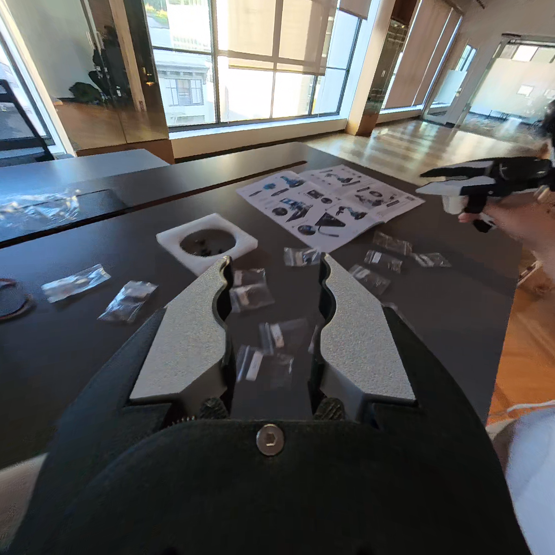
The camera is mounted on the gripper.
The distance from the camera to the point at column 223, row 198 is 52 centimeters.
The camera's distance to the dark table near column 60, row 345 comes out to 24 centimeters.
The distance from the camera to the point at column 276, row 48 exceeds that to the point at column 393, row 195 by 316 centimeters.
